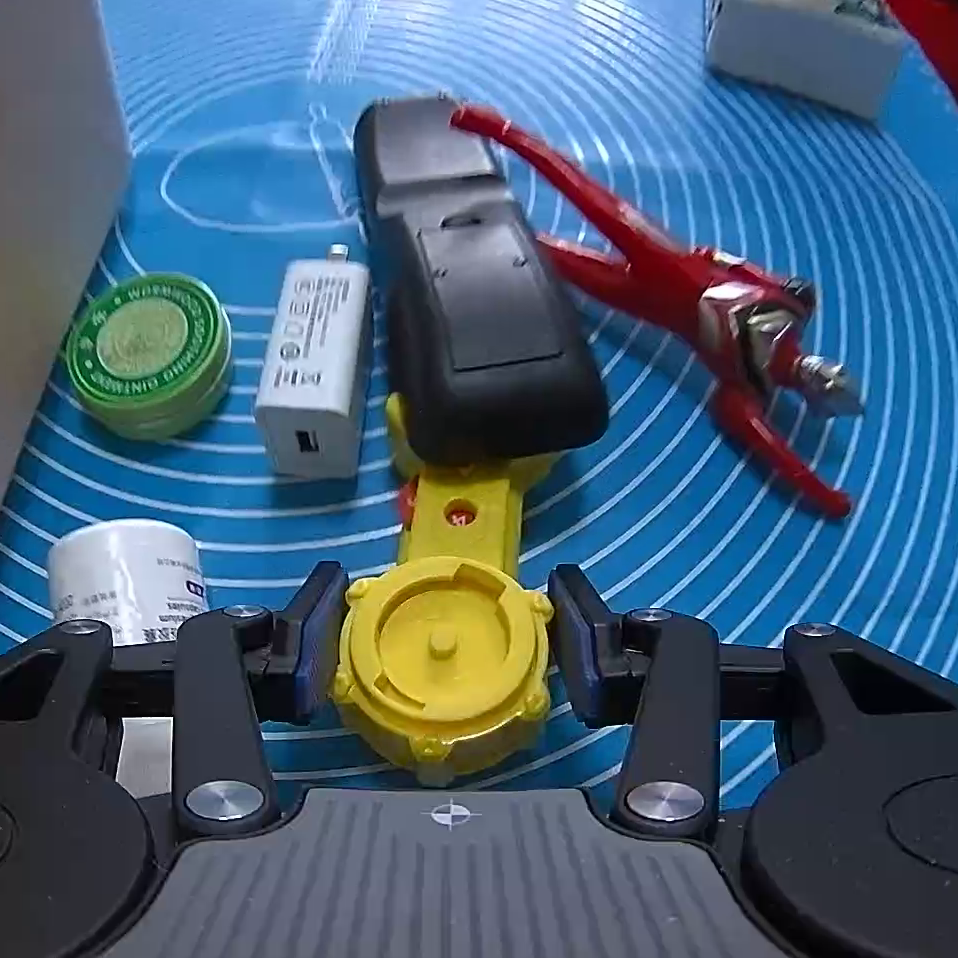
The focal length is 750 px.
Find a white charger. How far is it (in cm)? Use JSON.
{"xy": [315, 361], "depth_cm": 17.7}
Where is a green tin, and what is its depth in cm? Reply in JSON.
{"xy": [148, 357], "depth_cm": 19.6}
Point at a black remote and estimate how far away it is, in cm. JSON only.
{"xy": [474, 312], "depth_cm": 18.1}
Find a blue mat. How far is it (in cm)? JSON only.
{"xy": [905, 410], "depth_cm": 21.5}
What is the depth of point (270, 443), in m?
0.184
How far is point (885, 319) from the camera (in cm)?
23.6
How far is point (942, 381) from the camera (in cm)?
22.3
